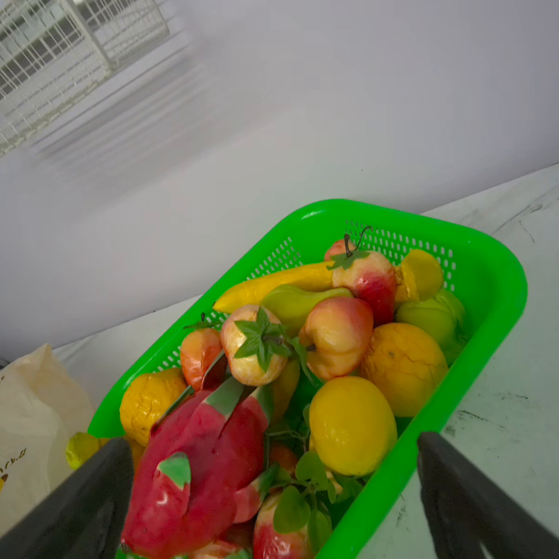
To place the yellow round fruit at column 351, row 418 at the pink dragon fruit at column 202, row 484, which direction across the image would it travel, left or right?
left
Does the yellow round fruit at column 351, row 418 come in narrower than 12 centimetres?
yes
